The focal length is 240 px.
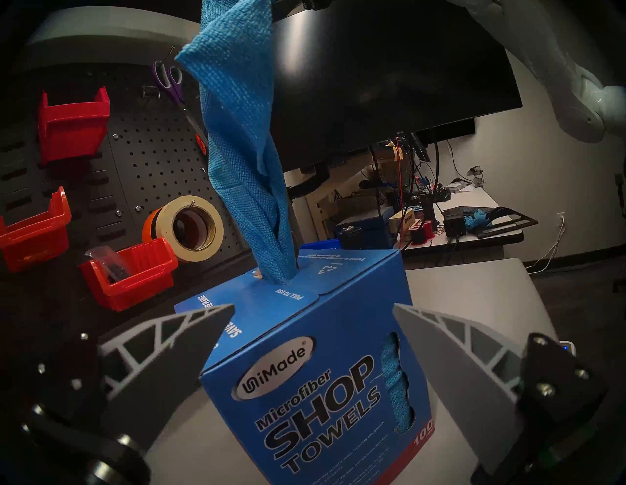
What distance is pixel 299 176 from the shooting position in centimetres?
97.8

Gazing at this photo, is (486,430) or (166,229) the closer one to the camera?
(486,430)

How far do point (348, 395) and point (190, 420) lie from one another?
1.267 ft

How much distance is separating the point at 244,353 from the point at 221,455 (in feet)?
1.033

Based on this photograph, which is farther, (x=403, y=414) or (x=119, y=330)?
(x=119, y=330)

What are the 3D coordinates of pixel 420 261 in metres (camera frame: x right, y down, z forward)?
(0.411, 0.066, 0.883)

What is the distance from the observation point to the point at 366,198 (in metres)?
1.184

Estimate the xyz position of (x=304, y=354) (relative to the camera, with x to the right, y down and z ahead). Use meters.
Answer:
(-0.005, 0.070, 0.147)

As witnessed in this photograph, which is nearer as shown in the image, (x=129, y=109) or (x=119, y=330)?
(x=119, y=330)

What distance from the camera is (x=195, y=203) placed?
402 mm

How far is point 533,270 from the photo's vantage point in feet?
6.153

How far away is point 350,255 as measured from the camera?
238 millimetres

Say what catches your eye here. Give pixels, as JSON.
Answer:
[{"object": "light blue shop towel", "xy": [240, 135]}]

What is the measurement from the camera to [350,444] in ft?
0.552

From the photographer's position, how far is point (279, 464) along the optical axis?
0.444 ft

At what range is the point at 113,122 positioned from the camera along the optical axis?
39.3cm

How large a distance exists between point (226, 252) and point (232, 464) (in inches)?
16.94

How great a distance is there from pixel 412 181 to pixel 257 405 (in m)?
1.600
